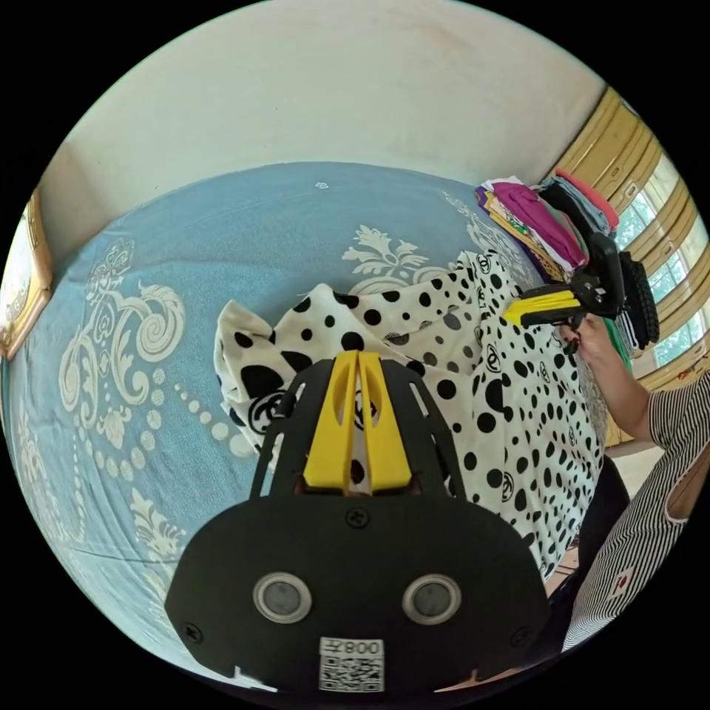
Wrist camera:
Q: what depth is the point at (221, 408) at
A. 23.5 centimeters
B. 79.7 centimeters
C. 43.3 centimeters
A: A. 23.5 centimeters
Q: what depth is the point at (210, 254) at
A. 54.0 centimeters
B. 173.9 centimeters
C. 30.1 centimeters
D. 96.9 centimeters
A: C. 30.1 centimeters
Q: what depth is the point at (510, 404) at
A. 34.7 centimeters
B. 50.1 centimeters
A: A. 34.7 centimeters
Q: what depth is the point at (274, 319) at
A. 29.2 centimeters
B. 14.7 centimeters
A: A. 29.2 centimeters
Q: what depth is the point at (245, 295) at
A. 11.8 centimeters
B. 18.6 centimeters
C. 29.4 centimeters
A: C. 29.4 centimeters
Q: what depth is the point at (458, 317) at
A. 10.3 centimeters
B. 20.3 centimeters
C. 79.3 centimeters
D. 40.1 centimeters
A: D. 40.1 centimeters
